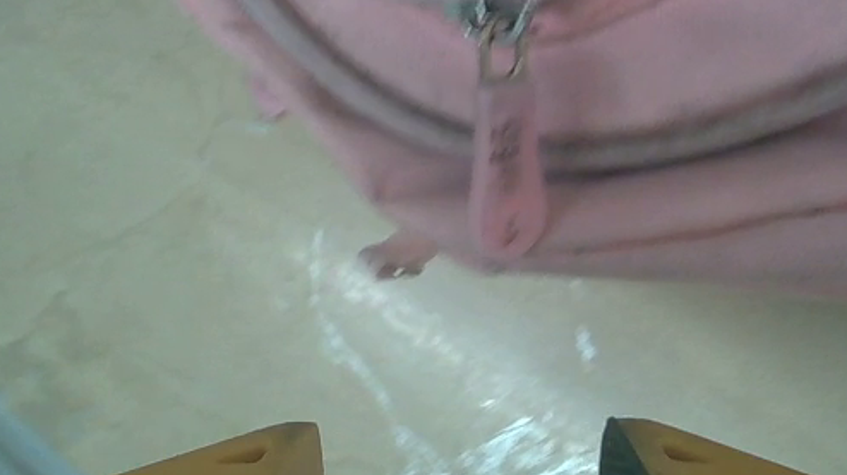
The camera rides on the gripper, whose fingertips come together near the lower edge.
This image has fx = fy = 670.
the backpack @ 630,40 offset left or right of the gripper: Right 24 millimetres
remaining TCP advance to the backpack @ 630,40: 36 millimetres
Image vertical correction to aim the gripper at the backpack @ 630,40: Up
